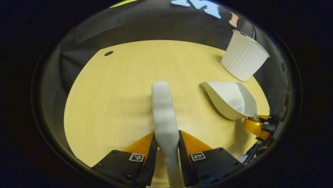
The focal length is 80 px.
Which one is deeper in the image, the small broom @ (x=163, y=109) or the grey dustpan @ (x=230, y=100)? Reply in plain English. Between the grey dustpan @ (x=230, y=100) and the small broom @ (x=163, y=109), the object deeper in the scene is the grey dustpan.
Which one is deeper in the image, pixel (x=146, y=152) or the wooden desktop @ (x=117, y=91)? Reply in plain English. Between the wooden desktop @ (x=117, y=91) and pixel (x=146, y=152), the object deeper in the scene is the wooden desktop @ (x=117, y=91).
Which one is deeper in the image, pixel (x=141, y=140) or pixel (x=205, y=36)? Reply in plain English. Between pixel (x=205, y=36) and pixel (x=141, y=140), the object deeper in the scene is pixel (x=205, y=36).
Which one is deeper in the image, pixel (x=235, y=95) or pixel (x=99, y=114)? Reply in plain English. Between pixel (x=99, y=114) and pixel (x=235, y=95), the object deeper in the scene is pixel (x=235, y=95).
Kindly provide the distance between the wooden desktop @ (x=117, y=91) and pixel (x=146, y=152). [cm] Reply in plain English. The distance of the wooden desktop @ (x=117, y=91) from pixel (x=146, y=152) is about 21.8 centimeters.
